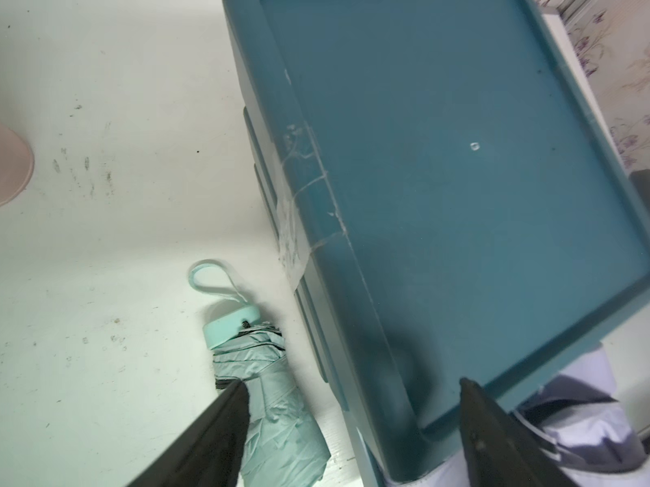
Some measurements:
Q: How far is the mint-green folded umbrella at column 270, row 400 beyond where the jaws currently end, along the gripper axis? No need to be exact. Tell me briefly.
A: Approximately 9 cm.
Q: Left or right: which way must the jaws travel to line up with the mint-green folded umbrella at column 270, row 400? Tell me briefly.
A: Left, I think.
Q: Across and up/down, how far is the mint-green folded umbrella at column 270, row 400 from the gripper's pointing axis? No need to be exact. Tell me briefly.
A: You'd move 8 cm to the left and 14 cm down.
